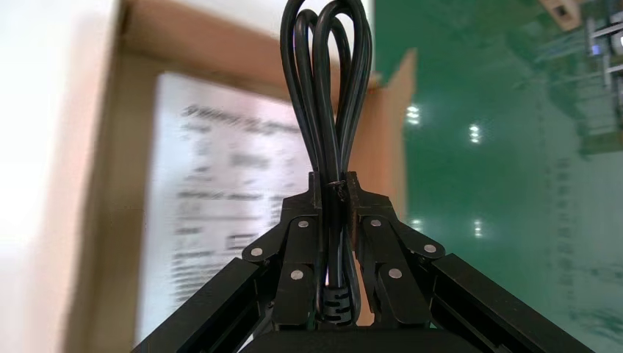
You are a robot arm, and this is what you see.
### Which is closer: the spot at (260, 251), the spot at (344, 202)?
Depth-wise, of the spot at (260, 251) and the spot at (344, 202), the nearer is the spot at (260, 251).

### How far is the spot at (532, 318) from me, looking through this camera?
Seen from the camera, the spot at (532, 318) lies at a depth of 3.0 in.

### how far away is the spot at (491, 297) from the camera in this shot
The distance between the camera and the spot at (491, 297) comes out to 3.2 in.

